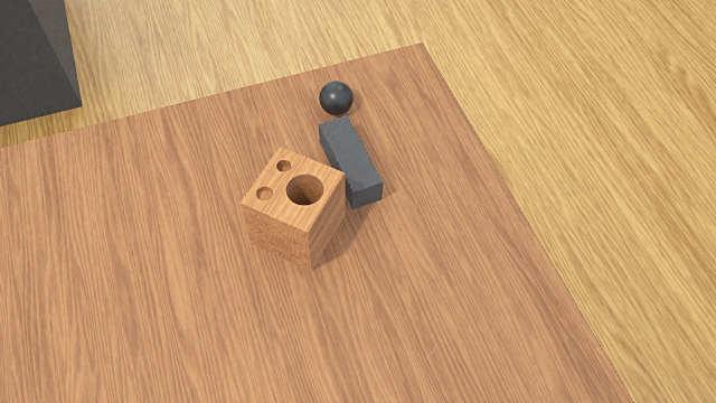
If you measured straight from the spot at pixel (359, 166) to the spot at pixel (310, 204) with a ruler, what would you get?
6.6 cm.

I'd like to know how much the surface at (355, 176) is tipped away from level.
0°.

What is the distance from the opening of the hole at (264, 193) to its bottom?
0.7 cm.

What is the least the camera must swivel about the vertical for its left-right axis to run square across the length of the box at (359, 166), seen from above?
24°.

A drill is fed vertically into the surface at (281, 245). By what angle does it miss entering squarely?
90°.

